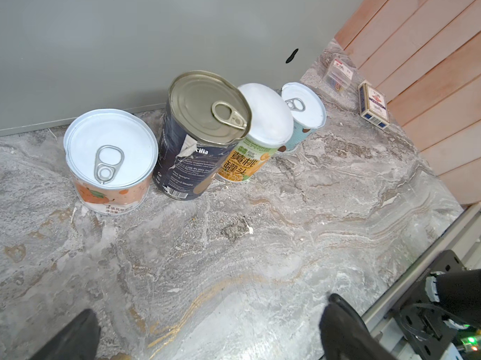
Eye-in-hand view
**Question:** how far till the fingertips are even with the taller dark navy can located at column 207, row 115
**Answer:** 13.5 cm

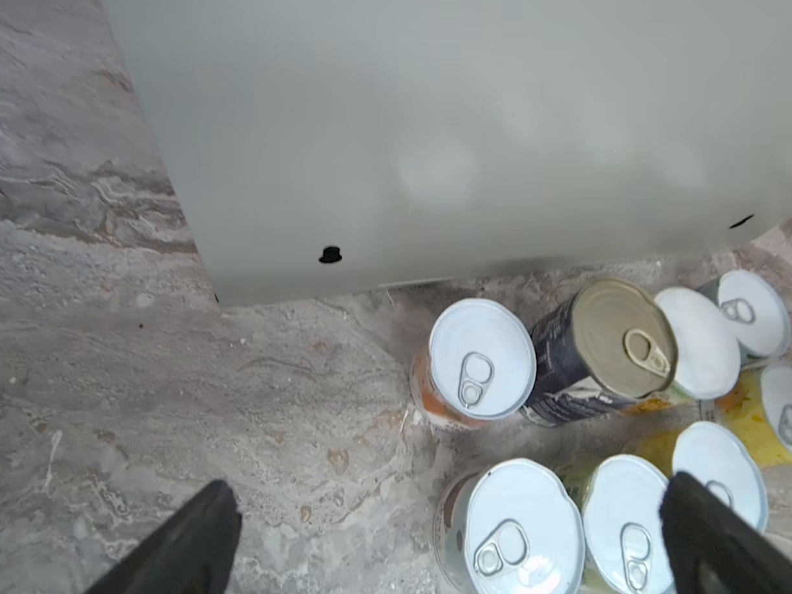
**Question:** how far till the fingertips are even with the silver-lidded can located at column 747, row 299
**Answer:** 25.8 cm

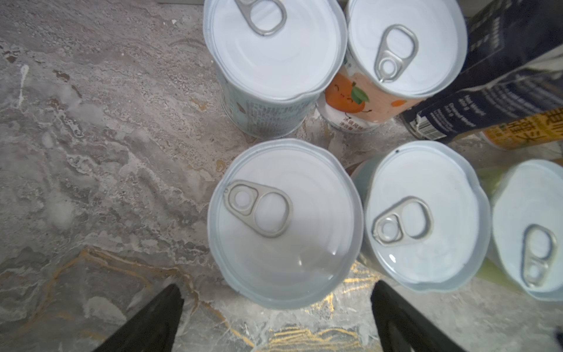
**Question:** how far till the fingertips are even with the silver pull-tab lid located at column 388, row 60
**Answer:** 6.5 cm

